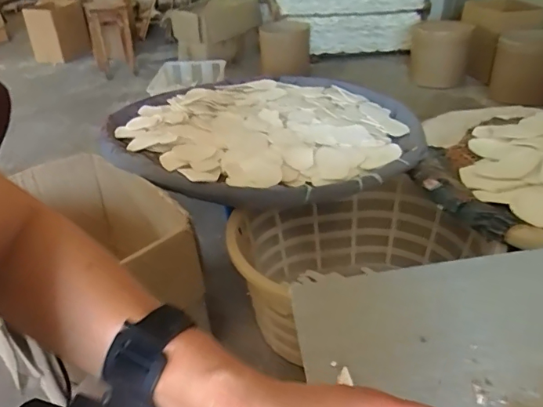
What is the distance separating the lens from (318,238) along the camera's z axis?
4.227 feet

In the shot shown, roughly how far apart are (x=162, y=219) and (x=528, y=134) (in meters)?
0.958

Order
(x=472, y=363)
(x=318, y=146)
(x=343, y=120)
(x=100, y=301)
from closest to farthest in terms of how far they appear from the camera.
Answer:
(x=100, y=301)
(x=472, y=363)
(x=318, y=146)
(x=343, y=120)

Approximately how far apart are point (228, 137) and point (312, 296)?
893 millimetres

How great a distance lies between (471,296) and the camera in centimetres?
47.7

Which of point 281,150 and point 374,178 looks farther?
point 281,150

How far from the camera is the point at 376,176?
109.7 cm

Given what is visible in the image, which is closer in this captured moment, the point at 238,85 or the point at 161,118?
the point at 161,118

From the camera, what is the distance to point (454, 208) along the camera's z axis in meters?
0.992

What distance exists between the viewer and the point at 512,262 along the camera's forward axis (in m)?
0.512

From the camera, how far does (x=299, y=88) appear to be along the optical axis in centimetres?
164.9

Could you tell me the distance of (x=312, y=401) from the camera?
255mm

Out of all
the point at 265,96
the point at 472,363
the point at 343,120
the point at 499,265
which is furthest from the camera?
the point at 265,96

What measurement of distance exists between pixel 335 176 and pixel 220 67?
1867 mm

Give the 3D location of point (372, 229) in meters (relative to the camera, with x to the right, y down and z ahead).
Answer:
(0.271, 0.068, 1.280)

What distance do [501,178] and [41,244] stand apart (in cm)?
101.6

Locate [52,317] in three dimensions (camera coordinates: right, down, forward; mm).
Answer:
(-137, 71, 288)

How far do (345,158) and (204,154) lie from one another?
0.359m

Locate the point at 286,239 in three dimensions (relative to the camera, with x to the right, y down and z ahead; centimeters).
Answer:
(3.8, 9.5, 125.6)

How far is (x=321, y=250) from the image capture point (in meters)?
1.298

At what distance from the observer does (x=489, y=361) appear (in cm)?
41.7

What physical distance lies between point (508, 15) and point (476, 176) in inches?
62.55

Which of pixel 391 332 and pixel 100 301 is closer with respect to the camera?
pixel 100 301
